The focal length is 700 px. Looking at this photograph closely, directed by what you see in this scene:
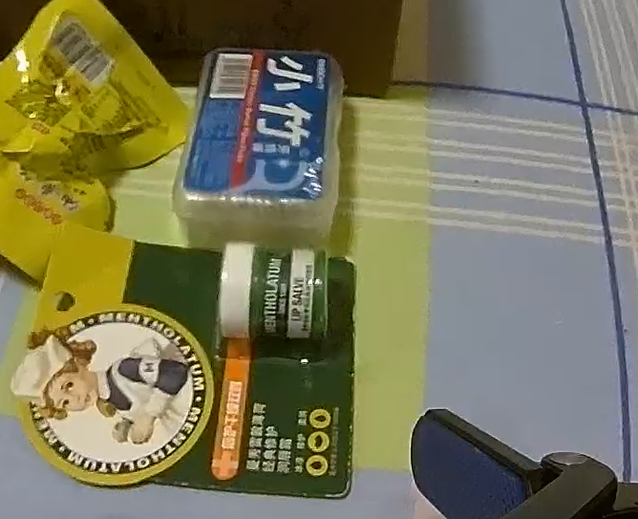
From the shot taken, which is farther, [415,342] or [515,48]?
[515,48]

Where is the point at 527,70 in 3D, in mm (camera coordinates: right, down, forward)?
(100, -86, 316)

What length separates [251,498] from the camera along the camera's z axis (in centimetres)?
21.6

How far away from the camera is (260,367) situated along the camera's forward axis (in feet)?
0.778

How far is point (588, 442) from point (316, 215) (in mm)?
125

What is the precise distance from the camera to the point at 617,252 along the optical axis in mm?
268

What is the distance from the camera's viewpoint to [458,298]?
25.4 centimetres

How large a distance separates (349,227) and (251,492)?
0.342ft

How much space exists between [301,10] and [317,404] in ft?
0.529

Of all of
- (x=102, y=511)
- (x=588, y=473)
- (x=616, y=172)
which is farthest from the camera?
(x=616, y=172)

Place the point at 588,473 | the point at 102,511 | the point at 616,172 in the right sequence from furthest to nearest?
the point at 616,172
the point at 102,511
the point at 588,473

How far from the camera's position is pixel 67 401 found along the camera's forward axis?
0.223m

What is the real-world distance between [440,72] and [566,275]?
110 mm

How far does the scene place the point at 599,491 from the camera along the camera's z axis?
3.32 inches

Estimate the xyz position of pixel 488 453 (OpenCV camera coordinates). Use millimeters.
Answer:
(27, 30, 108)

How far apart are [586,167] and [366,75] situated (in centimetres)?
10.3

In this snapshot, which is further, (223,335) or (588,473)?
(223,335)

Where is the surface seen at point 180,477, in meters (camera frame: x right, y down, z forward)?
(-0.042, 0.069, 0.215)

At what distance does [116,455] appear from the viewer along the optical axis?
0.216 meters

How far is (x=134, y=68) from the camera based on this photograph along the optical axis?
26.8 cm

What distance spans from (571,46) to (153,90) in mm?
204

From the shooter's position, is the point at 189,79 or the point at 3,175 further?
the point at 189,79

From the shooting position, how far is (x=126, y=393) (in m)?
0.228
